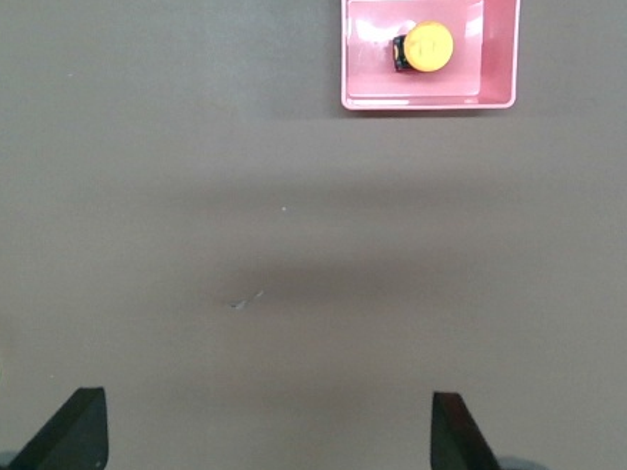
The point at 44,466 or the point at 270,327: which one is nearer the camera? the point at 44,466
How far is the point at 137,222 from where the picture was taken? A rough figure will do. 547 mm
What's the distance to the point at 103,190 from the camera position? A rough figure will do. 539 mm
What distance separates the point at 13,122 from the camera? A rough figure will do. 521 mm
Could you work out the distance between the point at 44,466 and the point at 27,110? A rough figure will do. 485 mm
